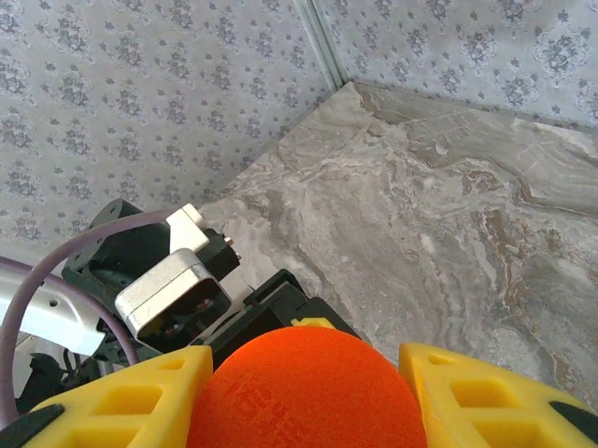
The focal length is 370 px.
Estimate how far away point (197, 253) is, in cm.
18.0
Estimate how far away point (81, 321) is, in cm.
27.6
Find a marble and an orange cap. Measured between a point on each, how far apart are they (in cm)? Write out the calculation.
Marble: pixel (439, 219), depth ≈ 49.2 cm
Orange cap: pixel (302, 386), depth ≈ 7.4 cm
Difference across the image ≈ 19.2 cm
Depth difference = 49.2 − 7.4 = 41.8 cm
Total distance = √(difference across the image² + depth difference²) = √(19.2² + 41.8²) = 46.0 cm
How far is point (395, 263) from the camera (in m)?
0.48
